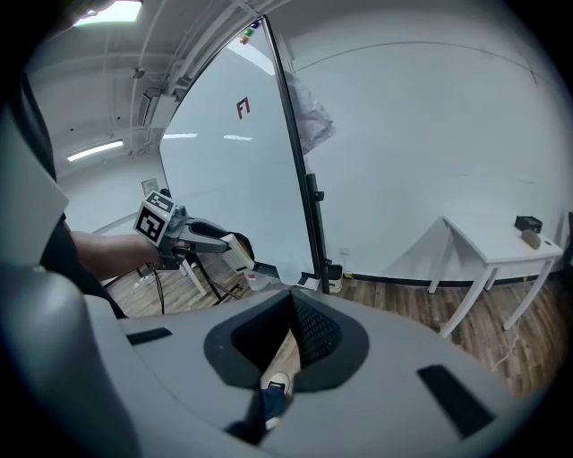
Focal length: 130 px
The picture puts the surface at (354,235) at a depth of 1191 millimetres.
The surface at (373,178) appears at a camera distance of 929 millimetres.
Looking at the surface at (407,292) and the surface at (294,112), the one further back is the surface at (407,292).
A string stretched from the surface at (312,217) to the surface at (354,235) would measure 1018 millimetres.
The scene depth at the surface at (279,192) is 379 millimetres.
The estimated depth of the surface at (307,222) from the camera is 369 millimetres.
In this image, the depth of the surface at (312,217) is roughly 348 millimetres.
